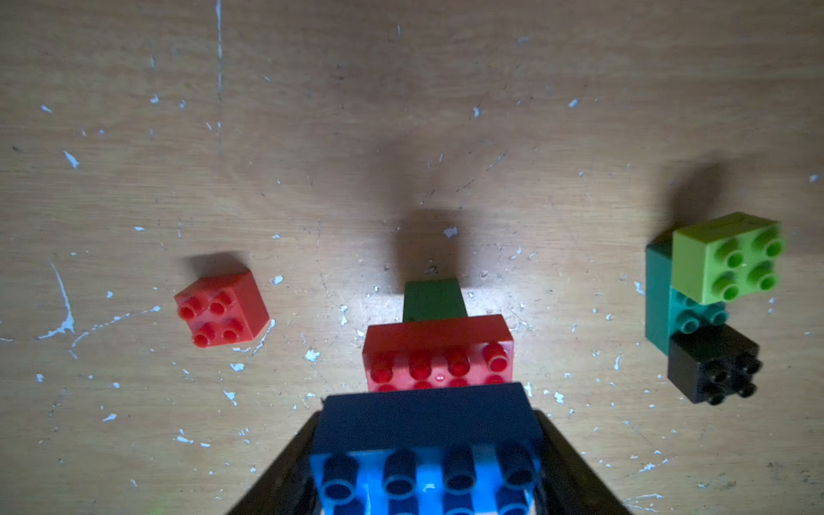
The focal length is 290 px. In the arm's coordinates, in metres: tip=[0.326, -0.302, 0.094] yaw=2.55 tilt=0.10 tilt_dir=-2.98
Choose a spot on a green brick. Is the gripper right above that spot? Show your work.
Green brick: at (432, 298)
Going straight down, the gripper lands at: (418, 378)
Offset right in the image ≈ 0.011 m
Offset up in the image ≈ 0.006 m
Image right, in the arm's axes = (cos(yaw), sin(yaw)) = (cos(2.55), sin(2.55)) = (-0.830, 0.558)
Image up, in the arm's axes = (-sin(yaw), cos(yaw)) = (-0.558, -0.830)
Move = offset right × image right + offset up × image up = 0.011 × (-0.830, 0.558) + 0.006 × (-0.558, -0.830) = (-0.012, 0.001) m
Target = tip + move = (0.326, -0.302) + (-0.012, 0.001) = (0.314, -0.301) m
Length of the move = √((-0.012)² + 0.001²) = 0.012 m
Lined up (within 0.02 m)? 0.012 < 0.02, so yes
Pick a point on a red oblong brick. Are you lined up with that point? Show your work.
Red oblong brick: at (439, 352)
Going straight down, the gripper lands at: (418, 378)
Offset right in the image ≈ 0.009 m
Offset up in the image ≈ 0.007 m
Image right, in the arm's axes = (cos(yaw), sin(yaw)) = (cos(2.55), sin(2.55)) = (-0.830, 0.558)
Image up, in the arm's axes = (-sin(yaw), cos(yaw)) = (-0.558, -0.830)
Move = offset right × image right + offset up × image up = 0.009 × (-0.830, 0.558) + 0.007 × (-0.558, -0.830) = (-0.011, -0.001) m
Target = tip + move = (0.326, -0.302) + (-0.011, -0.001) = (0.315, -0.303) m
Length of the move = √((-0.011)² + (-0.001)²) = 0.011 m
Lined up (within 0.02 m)? 0.011 < 0.02, so yes
